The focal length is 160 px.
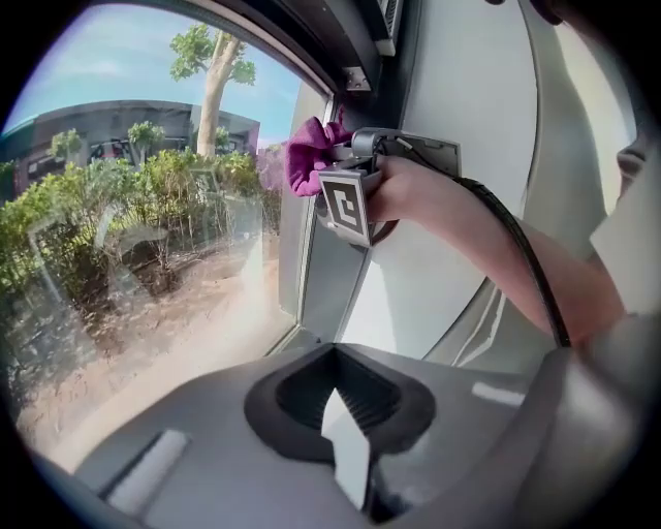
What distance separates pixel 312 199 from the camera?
0.938ft

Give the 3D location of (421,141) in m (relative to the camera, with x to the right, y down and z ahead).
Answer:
(0.087, -0.120, 0.112)

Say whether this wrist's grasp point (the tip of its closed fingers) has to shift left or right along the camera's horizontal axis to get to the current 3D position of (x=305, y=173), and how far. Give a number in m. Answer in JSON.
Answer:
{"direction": "left", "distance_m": 0.044}

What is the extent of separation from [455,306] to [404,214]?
28.4 centimetres

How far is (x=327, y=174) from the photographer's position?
11.3 centimetres

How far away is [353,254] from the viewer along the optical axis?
12.39 inches

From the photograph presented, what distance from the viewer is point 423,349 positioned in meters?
0.339

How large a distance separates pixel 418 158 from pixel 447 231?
8.6 centimetres

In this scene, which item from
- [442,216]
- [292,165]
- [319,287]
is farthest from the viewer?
[319,287]

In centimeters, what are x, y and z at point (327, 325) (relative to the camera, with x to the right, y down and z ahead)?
(-0.7, 17.2, 42.8)

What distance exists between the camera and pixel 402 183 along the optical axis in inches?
4.22

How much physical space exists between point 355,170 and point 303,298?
1.170ft

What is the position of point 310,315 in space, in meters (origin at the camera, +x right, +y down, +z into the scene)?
(-0.058, 0.143, 0.435)

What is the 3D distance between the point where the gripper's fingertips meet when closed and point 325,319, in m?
0.326

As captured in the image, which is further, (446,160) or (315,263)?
(315,263)

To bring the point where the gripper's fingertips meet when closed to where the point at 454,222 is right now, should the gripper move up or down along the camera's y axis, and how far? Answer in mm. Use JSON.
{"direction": "up", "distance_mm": 84}

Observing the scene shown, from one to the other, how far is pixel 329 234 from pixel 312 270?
0.328 feet

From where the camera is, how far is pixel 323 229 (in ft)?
1.013

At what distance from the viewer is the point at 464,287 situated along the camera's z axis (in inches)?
9.91

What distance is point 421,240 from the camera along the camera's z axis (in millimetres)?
264

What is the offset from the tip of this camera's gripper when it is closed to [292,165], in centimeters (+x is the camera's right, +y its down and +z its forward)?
(-6.1, -19.5, 8.5)

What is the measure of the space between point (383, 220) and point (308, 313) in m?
0.368

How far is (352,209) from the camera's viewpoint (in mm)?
118

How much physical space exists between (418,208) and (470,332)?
1.092ft

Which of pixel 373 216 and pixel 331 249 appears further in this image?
pixel 331 249

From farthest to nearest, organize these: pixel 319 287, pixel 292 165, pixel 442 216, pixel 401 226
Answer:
pixel 319 287, pixel 401 226, pixel 292 165, pixel 442 216

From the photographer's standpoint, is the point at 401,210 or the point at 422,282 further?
the point at 422,282
